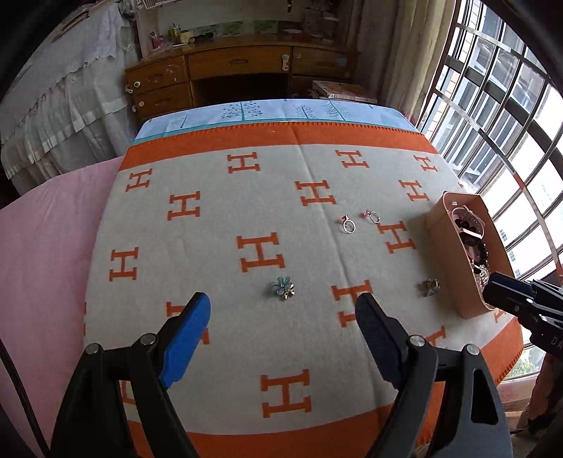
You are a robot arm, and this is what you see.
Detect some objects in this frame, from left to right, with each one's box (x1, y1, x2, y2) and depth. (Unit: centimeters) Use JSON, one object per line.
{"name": "wooden desk", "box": [126, 35, 357, 121], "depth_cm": 78.2}
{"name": "blue flower hair clip", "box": [272, 277, 295, 301], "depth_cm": 20.8}

